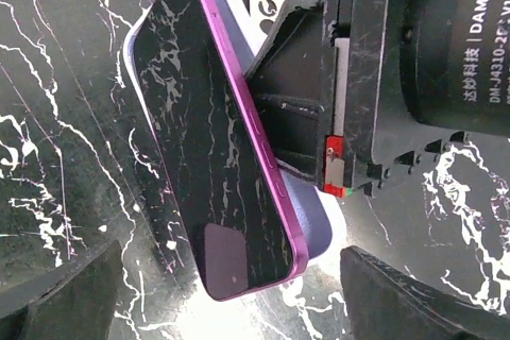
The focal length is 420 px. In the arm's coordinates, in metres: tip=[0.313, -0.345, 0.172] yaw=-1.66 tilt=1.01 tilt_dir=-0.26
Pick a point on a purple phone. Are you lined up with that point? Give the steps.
Purple phone: pixel (248, 240)
Going straight down, the gripper lands at: (206, 255)
Offset right in the image: about 0.012 m
Offset up in the image: about 0.006 m
Image right, in the arm's axes = (cos(yaw), sin(yaw)) = (cos(-1.66), sin(-1.66)) = (-0.089, -0.996)
Image up, in the arm's axes = (-sin(yaw), cos(yaw)) = (0.996, -0.089)
Move = offset right * image right + offset up * image up = 0.012 * (-0.089, -0.996) + 0.006 * (0.996, -0.089) = (0.005, -0.012) m
Target = tip + move = (0.313, -0.345) + (0.005, -0.012) = (0.318, -0.357) m
Distance to move = sqrt(0.005^2 + (-0.012)^2) = 0.013 m
Lined up (within 0.02 m)? 0.013 < 0.02, so yes
